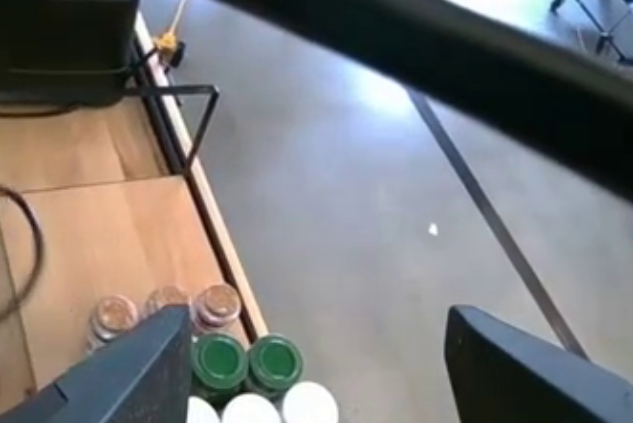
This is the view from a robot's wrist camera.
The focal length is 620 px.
(1) Forward gap along the gripper's pointing direction between gripper tips and the small jar at (113, 316) (millimeters)? No need to be exact.
Solution: 348 mm
(2) Am I, at my fingertips, closer than 540 mm to the green-lidded jar at (220, 356)? Reply YES or NO.
Solution: YES
